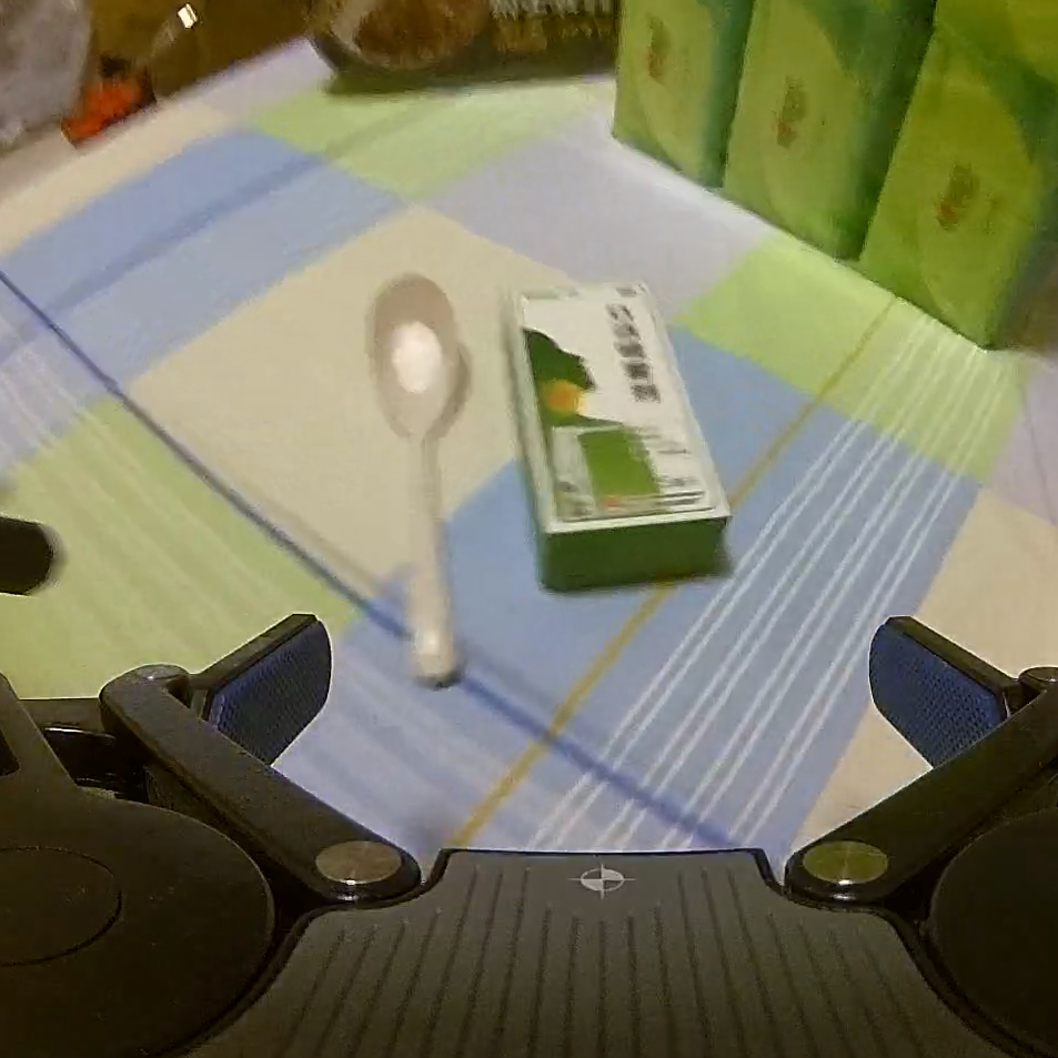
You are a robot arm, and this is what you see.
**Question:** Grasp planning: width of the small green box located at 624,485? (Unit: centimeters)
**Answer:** 5.6 cm

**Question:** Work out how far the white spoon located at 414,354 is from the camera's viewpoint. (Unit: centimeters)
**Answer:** 32.4 cm

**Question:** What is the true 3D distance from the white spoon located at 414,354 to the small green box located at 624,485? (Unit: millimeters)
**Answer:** 118 mm

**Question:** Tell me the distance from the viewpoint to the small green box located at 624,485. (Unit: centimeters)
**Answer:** 24.9 cm

